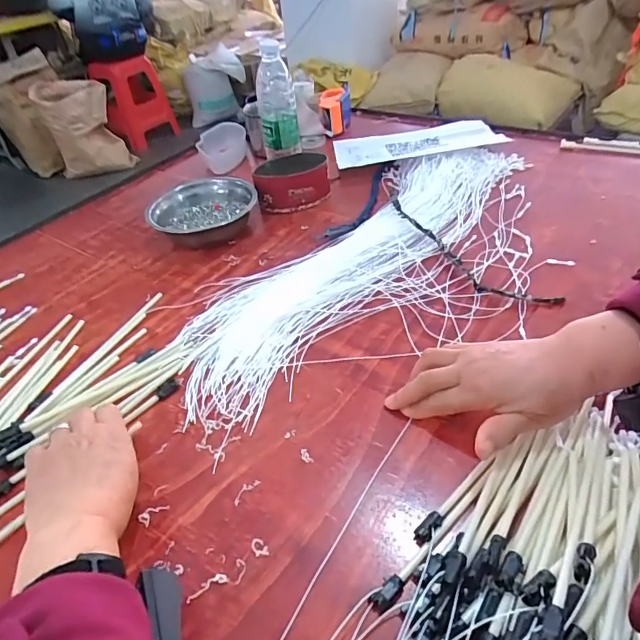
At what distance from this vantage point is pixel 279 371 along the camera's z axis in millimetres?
476

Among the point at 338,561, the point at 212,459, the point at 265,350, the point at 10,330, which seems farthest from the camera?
the point at 10,330

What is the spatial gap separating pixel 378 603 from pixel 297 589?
58mm

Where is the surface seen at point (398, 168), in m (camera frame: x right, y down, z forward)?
(0.135, -0.259, 0.783)

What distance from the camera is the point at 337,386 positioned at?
457 mm

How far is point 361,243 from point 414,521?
36.8 cm

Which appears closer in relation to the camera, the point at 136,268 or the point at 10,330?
the point at 10,330

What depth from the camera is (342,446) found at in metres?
0.407

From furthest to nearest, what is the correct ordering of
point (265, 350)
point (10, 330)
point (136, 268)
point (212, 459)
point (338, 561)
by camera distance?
1. point (136, 268)
2. point (10, 330)
3. point (265, 350)
4. point (212, 459)
5. point (338, 561)

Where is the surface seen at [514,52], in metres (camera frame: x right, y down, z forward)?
(1.014, -1.394, 2.390)

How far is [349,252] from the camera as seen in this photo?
1.959 feet

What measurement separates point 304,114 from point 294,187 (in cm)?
31.5

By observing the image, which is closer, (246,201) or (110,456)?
(110,456)

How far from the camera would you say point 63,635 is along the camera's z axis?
204 mm

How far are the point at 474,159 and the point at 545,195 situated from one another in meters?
0.130

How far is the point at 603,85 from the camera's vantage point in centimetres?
227.2

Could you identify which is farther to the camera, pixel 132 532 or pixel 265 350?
pixel 265 350

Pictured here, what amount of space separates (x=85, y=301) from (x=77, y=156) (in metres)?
2.326

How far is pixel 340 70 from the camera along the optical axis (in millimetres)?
2546

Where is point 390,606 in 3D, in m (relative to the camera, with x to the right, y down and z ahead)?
(0.047, 0.192, 0.306)

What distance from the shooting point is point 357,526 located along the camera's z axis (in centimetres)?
35.4

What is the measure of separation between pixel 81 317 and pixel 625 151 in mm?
896

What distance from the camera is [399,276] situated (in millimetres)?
571
